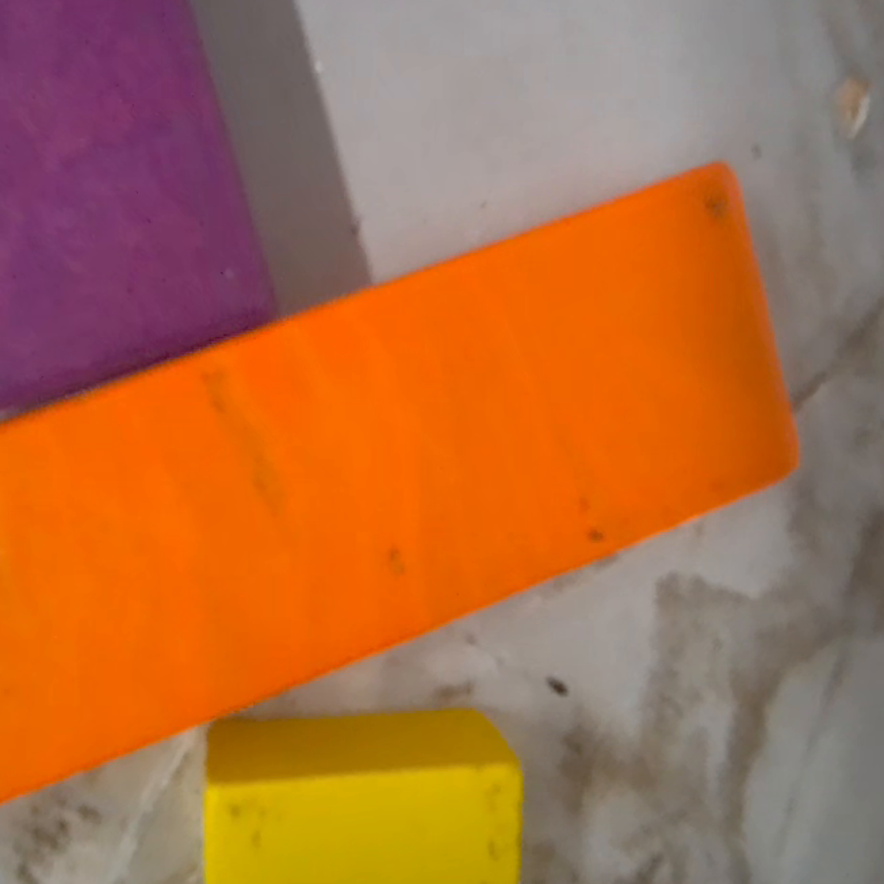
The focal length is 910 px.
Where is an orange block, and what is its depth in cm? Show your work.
Pixel: (75, 582)
Endpoints: (234, 337), (353, 660)
Size in the image = sqrt((353 - 234)^2 + (660 - 337)^2) = 344 px
Actual size: about 2.8 cm
Depth = focal length * actual size / size in the image = 910 * 2.8 / 344 = 7.4 cm
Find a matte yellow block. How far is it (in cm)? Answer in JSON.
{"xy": [364, 819], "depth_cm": 8.1}
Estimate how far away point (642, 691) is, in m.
0.10
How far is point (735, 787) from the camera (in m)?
0.11
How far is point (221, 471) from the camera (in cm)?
7.7
